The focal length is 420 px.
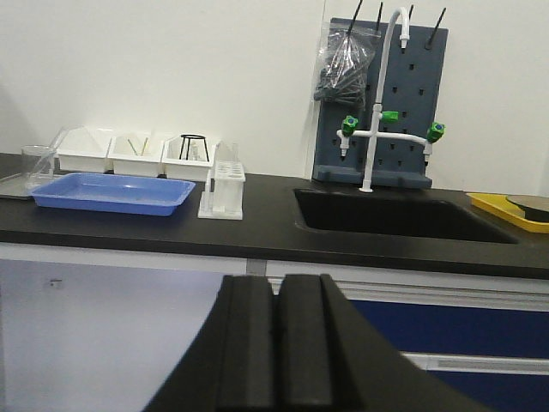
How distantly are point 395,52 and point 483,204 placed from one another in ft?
1.90

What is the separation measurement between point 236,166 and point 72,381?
83.4 cm

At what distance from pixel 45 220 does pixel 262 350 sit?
0.90 meters

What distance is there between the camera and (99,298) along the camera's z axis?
1.22m

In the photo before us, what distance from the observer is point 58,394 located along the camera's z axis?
128.8cm

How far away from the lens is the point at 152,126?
1.50 metres

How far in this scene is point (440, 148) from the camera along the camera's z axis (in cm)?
156.3

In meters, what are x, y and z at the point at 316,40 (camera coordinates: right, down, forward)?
(0.142, -0.525, 1.458)

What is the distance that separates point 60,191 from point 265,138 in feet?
2.36

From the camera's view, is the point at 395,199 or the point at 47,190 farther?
the point at 395,199

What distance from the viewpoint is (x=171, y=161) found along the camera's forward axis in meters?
1.29

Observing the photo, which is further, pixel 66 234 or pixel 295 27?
pixel 295 27

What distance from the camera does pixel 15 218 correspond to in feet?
2.79

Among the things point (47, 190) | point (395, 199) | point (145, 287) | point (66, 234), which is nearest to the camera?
point (66, 234)

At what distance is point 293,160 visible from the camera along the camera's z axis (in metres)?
1.55

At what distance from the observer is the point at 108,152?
1292 millimetres

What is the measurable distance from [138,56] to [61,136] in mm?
376

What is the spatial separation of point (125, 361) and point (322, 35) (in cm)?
121.7

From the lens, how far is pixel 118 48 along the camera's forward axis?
1.44 metres

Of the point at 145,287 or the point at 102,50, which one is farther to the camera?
the point at 102,50

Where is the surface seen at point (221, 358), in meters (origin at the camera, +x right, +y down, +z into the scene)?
(-0.011, 0.032, 0.083)

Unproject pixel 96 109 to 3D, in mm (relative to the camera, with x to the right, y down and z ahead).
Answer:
(-621, -294, 1479)

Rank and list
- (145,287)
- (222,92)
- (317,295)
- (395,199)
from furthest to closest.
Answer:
(222,92) > (395,199) > (145,287) > (317,295)
